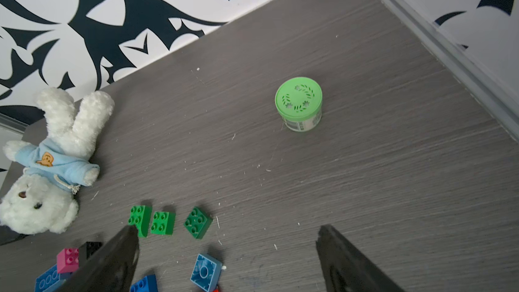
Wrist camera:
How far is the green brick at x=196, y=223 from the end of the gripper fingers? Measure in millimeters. About 252 mm
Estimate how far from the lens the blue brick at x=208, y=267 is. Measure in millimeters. About 281 mm
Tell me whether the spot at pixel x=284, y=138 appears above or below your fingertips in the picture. Above
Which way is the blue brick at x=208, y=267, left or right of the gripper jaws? Left
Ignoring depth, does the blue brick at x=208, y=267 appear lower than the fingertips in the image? Yes
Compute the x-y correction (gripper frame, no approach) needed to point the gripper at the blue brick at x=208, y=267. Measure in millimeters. Left: 33 mm and down: 208 mm
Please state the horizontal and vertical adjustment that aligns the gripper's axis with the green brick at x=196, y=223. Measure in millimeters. Left: 56 mm and down: 192 mm
